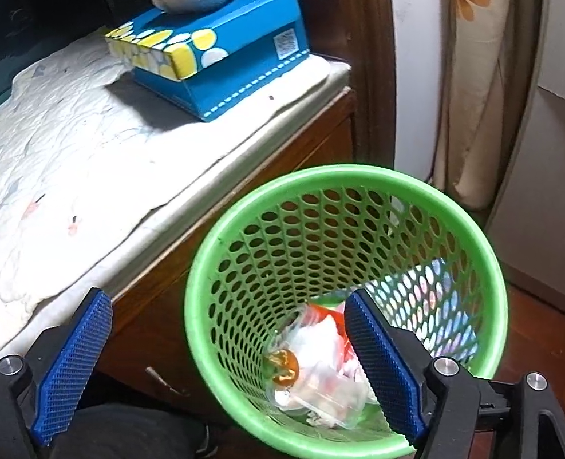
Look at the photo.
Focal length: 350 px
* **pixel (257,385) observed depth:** 37.7 centimetres
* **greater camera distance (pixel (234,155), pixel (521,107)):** pixel (521,107)
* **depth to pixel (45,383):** 6.1 centimetres
